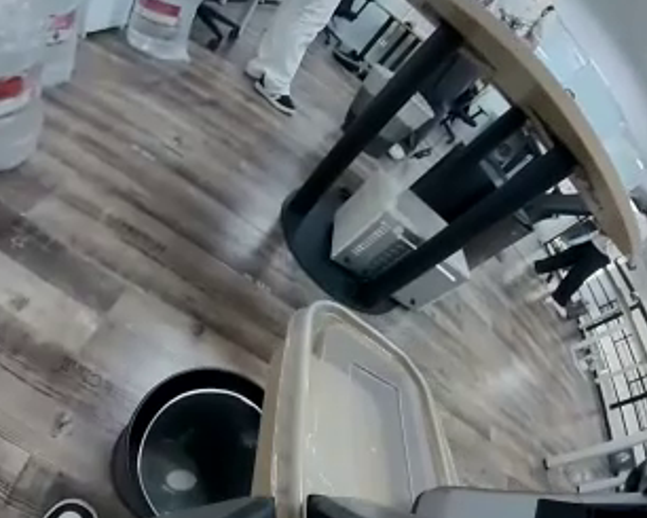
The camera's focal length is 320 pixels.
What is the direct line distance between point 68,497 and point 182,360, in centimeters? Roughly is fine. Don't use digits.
thirty-six centimetres
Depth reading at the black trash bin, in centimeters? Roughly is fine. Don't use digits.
forty-eight centimetres
